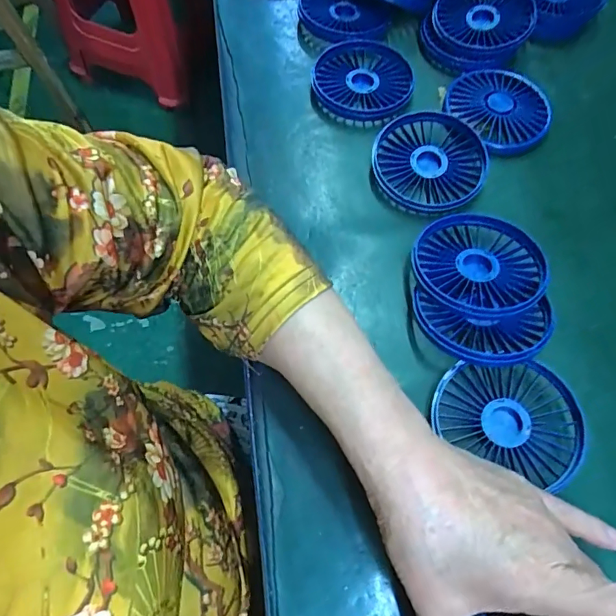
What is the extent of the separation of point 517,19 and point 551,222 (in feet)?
0.698

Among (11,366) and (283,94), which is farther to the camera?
(283,94)

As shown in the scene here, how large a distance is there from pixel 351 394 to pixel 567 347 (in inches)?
6.79

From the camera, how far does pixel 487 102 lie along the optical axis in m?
0.397

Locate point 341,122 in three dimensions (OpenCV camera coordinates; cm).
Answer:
(2.9, -16.2, 41.1)

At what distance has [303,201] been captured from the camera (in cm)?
36.6

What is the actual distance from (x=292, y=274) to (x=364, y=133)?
205 millimetres

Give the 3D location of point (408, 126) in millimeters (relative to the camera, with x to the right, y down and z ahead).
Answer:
(83, -150, 388)

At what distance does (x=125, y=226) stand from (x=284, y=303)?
9.0 centimetres

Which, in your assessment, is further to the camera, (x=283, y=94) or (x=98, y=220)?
(x=283, y=94)

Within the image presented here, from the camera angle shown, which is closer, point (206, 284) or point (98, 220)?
point (98, 220)

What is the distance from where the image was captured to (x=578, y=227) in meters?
0.360

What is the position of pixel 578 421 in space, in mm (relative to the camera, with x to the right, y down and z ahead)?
(162, 68, 282)

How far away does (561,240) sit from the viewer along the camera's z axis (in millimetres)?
356

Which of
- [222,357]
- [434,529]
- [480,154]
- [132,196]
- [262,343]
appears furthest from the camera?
[222,357]

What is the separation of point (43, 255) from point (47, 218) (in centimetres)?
1.8

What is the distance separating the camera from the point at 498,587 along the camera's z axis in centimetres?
20.5

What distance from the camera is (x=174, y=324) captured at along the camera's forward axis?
107.1cm

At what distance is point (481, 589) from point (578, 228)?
27.2 centimetres

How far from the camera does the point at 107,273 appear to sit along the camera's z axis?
241mm

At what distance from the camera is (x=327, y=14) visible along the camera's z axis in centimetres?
45.6

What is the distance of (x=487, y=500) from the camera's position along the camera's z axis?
220 millimetres

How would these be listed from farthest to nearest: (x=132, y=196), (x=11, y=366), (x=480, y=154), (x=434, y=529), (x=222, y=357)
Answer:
(x=222, y=357)
(x=480, y=154)
(x=132, y=196)
(x=434, y=529)
(x=11, y=366)
